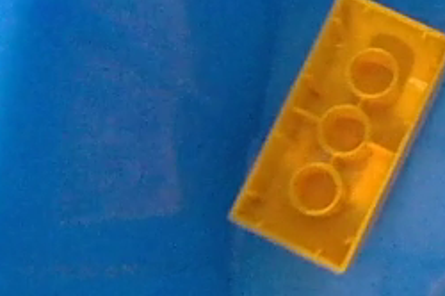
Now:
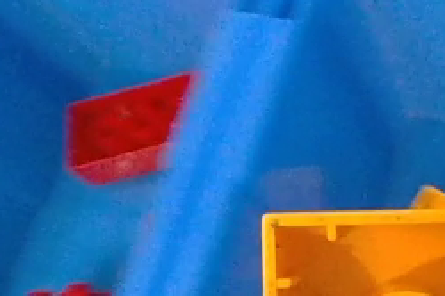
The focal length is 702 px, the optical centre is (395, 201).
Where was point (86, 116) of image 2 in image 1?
out of view
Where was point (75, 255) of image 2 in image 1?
out of view
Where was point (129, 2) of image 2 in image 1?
out of view
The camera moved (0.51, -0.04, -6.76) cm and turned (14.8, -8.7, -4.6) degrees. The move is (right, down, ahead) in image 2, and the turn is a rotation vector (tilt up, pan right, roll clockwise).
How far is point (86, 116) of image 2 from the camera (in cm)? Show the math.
Same point in image 1: out of view, so can't triangulate
Depth ≈ 29.5 cm
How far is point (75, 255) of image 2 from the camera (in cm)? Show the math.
Same point in image 1: out of view, so can't triangulate
Depth ≈ 29.9 cm
